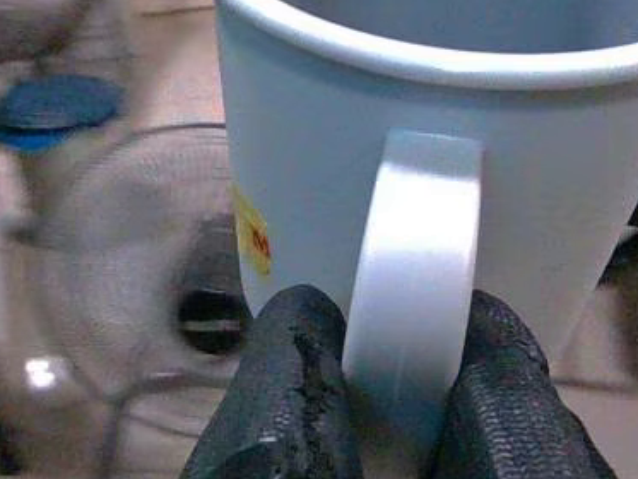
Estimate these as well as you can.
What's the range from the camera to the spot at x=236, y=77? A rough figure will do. Around 11 cm.
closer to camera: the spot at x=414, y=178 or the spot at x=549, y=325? The spot at x=414, y=178.
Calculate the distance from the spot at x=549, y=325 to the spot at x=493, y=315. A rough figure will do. Around 5 cm.
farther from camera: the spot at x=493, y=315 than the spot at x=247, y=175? No.
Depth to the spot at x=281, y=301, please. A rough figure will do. Around 8 cm.
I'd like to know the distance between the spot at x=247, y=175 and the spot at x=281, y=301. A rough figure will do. Around 4 cm.
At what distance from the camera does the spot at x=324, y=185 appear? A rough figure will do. Around 10 cm.
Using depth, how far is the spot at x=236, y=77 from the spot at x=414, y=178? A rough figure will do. Around 4 cm.
